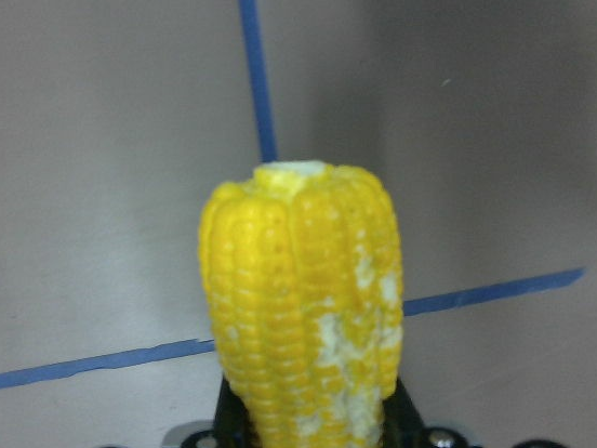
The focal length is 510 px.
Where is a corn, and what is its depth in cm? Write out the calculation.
Pixel: (301, 242)
Endpoints: (211, 318), (400, 318)
Apparent span = 400 - 211 = 189 px
Real span ~ 5.7 cm
Depth = focal length * real span / apparent span = 510 * 5.7 / 189 = 15.4 cm
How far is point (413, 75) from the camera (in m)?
0.27
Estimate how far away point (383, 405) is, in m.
0.15
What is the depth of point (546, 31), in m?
0.26
